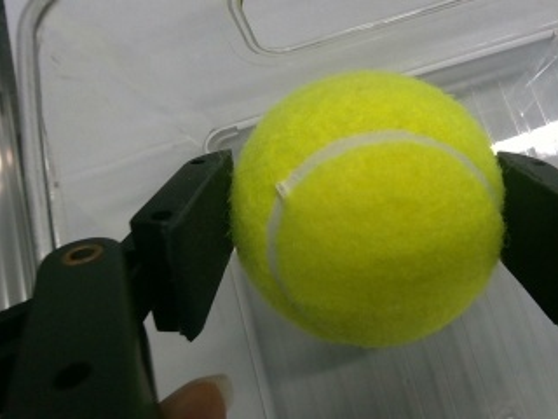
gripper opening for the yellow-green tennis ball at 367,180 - 6.6 centimeters
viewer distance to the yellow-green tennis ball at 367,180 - 7.9 centimeters
